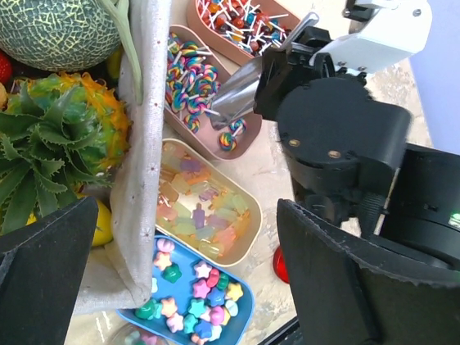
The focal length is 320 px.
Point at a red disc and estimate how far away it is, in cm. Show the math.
Location: (277, 263)
Edges: (275, 251), (283, 281)
Size in pixels = sqrt((283 - 275)^2 + (281 - 251)^2) = 31 px
Real size ≈ 4.7 cm
Distance from the camera = focal length * real size / size in pixels = 320 * 4.7 / 31 = 48.5 cm
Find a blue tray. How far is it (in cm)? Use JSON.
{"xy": [182, 256], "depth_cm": 42.0}
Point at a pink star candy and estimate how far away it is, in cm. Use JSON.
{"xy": [175, 321], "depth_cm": 39.9}
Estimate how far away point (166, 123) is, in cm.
42.6
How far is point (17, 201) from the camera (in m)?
0.18
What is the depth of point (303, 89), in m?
0.19
